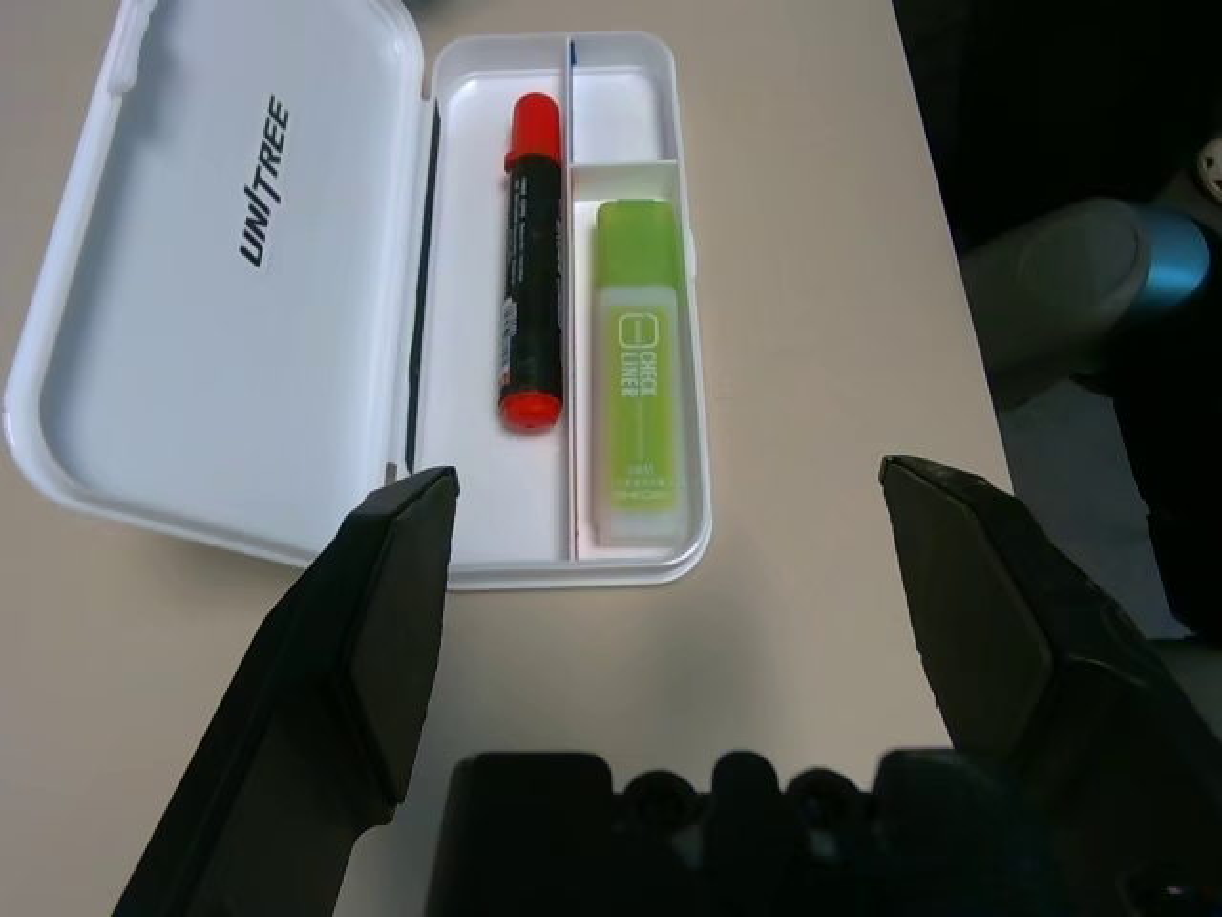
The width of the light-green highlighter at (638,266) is 2.4 centimetres.
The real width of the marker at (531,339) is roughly 1.6 centimetres.
